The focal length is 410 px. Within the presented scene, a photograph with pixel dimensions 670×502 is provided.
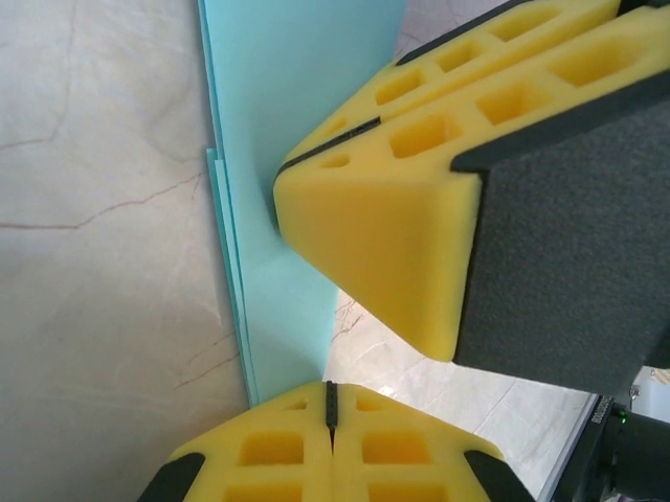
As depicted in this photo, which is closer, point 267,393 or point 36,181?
point 36,181

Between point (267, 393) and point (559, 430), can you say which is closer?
point (267, 393)

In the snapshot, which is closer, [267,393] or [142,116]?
[142,116]

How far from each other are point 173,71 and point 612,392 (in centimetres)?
9.1

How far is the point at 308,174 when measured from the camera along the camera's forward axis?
0.068 metres

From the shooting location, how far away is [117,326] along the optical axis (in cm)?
6.3

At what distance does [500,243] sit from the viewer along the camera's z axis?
5.2 cm

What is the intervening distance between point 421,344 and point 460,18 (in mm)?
110

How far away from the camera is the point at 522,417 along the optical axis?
204mm

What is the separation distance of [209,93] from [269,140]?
0.014 meters

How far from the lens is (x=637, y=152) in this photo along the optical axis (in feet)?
0.144

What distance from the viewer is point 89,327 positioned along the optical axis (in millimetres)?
61

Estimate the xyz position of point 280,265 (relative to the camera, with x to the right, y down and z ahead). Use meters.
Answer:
(-0.010, 0.003, 0.084)

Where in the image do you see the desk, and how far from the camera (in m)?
(106, 314), 0.062 m

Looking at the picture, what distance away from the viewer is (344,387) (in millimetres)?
86

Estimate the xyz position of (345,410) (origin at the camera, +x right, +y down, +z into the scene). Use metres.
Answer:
(0.003, 0.030, 0.076)

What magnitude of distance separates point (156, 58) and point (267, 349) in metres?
0.056

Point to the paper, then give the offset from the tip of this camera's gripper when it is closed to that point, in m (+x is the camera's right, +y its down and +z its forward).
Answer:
(297, 74), offset (-0.007, -0.071, -0.011)

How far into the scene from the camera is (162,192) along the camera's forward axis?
6.7 cm
